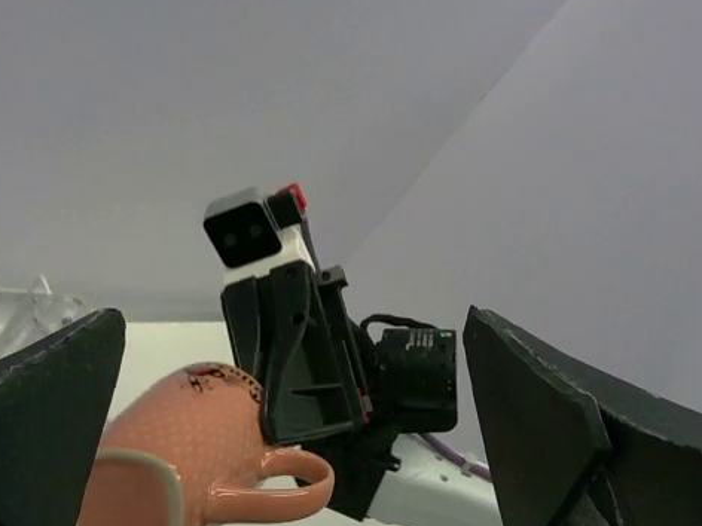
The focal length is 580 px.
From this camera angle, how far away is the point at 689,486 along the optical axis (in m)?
0.06

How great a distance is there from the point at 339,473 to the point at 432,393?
89mm

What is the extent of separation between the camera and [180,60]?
60.5 cm

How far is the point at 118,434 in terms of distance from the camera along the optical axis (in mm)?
216

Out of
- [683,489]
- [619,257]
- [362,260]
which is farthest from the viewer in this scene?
[362,260]

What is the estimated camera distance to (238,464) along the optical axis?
236 mm

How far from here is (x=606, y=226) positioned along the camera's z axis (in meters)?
0.88

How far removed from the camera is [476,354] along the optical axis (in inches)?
5.17

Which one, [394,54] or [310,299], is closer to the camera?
[310,299]

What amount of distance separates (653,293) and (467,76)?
0.43m

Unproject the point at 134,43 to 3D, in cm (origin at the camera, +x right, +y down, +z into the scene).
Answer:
(-21.6, -21.9, 55.9)

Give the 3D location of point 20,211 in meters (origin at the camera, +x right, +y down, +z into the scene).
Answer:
(-0.371, -0.057, 0.625)

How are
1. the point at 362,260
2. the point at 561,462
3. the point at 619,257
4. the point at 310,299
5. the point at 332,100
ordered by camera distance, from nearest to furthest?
the point at 561,462, the point at 310,299, the point at 332,100, the point at 619,257, the point at 362,260

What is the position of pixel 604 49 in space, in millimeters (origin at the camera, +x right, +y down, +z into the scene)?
(390, -330, 902)

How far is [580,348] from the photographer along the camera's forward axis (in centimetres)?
88.8

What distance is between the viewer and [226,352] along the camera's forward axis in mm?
917

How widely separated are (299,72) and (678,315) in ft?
2.00

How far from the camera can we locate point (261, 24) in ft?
2.07

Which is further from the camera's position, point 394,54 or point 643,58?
point 643,58

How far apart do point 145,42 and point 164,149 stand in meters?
0.14

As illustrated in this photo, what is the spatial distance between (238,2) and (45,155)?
26.1 cm

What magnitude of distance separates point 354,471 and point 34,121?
0.46 m

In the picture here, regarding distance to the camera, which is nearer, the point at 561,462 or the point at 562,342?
the point at 561,462
